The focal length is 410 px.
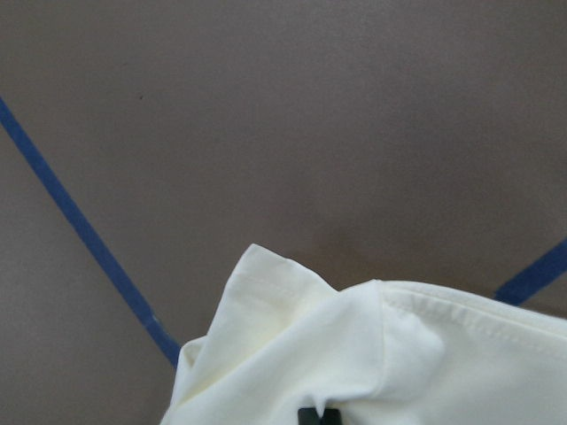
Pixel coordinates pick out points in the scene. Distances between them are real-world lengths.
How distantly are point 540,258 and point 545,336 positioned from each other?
0.032 metres

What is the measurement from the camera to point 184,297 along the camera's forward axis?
0.211 metres

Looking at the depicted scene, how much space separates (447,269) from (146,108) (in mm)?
169

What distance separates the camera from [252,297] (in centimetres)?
18.1

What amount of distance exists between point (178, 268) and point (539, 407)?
166mm

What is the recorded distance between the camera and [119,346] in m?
0.222

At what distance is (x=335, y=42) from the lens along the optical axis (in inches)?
7.39

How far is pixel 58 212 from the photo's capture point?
23.4cm

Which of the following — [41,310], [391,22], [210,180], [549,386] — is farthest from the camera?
[41,310]

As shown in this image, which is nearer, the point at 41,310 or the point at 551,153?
the point at 551,153

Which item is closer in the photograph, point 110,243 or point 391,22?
point 391,22

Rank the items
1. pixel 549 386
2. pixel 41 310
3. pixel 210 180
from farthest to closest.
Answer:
1. pixel 41 310
2. pixel 210 180
3. pixel 549 386

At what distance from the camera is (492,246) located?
168 mm

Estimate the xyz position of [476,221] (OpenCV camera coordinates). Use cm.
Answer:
(7.9, 0.4, 17.0)

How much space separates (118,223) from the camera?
0.730 feet

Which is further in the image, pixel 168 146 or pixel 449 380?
pixel 168 146

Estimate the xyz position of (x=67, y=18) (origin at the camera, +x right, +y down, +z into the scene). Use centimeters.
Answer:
(-12.4, -11.0, 23.3)

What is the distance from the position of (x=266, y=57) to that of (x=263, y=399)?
0.155 meters

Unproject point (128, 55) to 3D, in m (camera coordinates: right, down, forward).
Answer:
(-0.084, -0.084, 0.221)

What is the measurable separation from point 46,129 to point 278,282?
166mm

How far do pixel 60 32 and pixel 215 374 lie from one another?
208 millimetres

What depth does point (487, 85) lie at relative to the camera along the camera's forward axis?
169 mm

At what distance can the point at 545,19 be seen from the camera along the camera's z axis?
0.533ft
